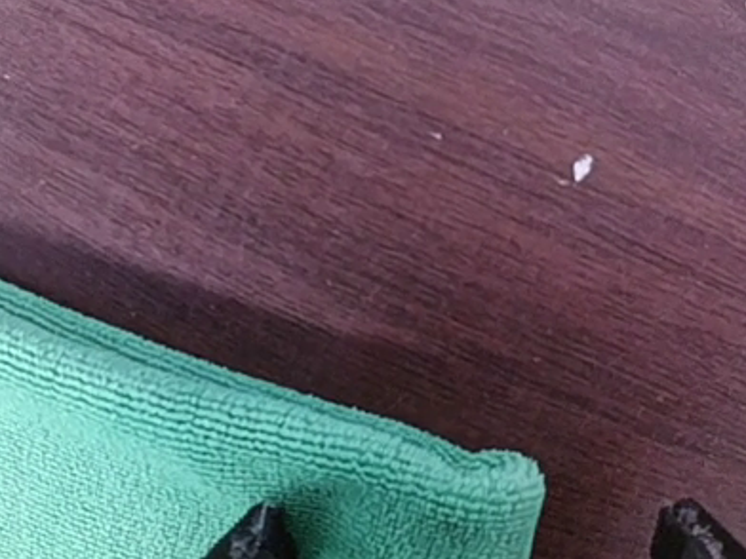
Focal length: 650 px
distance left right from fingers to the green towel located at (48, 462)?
7.5 centimetres left
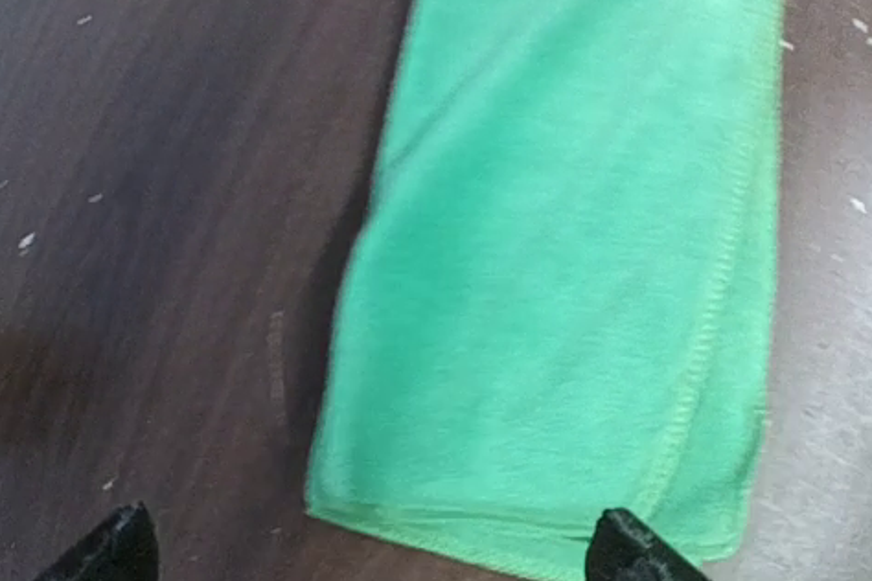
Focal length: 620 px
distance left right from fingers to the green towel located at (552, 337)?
6.2 centimetres right
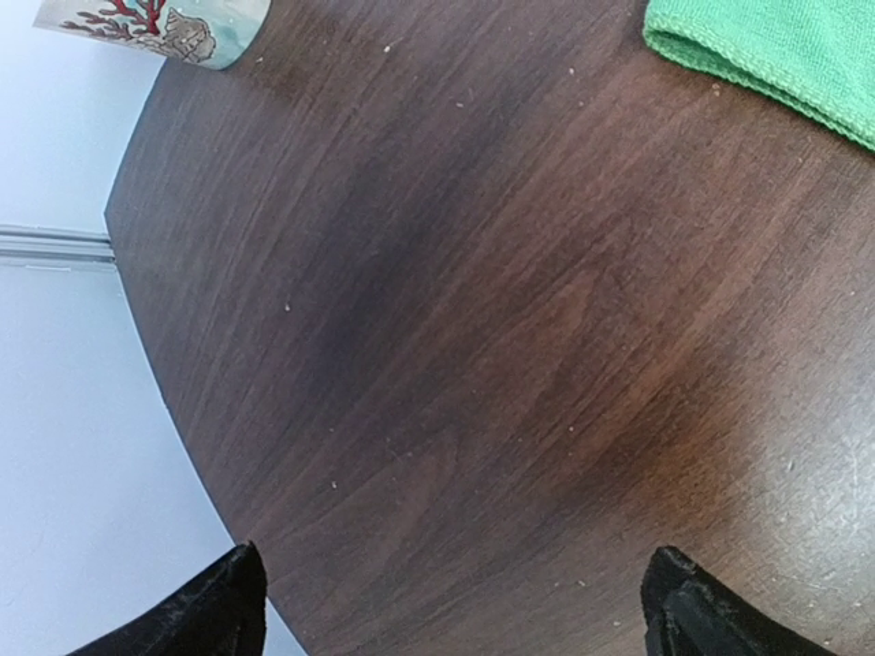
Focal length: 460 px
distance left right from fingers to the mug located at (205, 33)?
15.2 centimetres left
